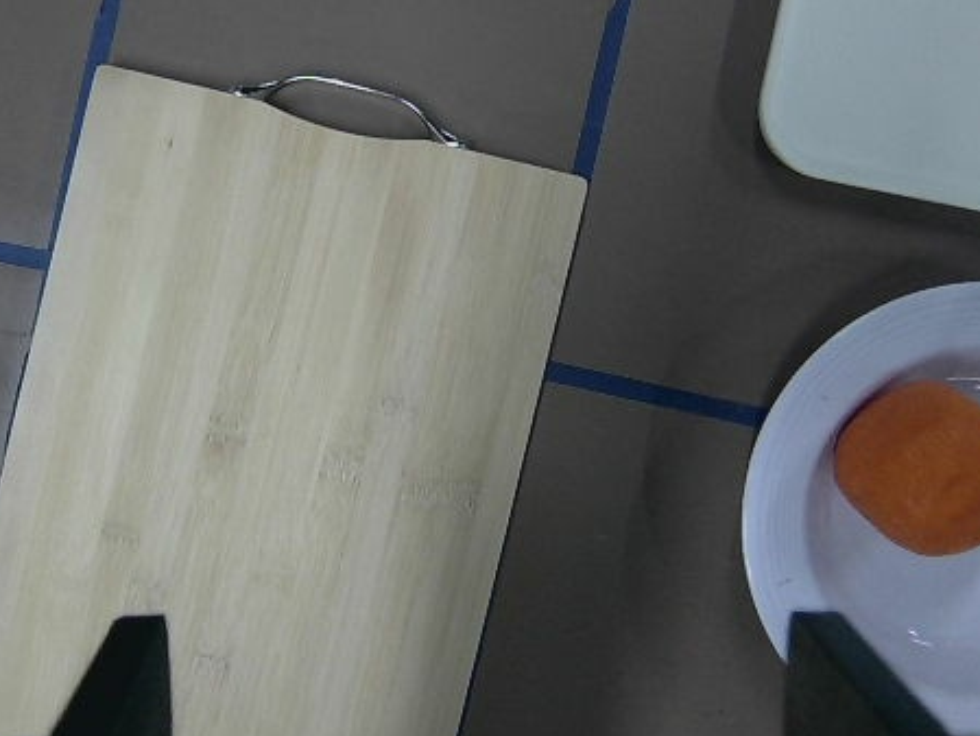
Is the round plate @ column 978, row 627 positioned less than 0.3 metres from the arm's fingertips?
No
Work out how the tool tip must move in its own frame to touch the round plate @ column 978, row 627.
Right by 0.272 metres; down by 0.150 metres; forward by 0.319 metres
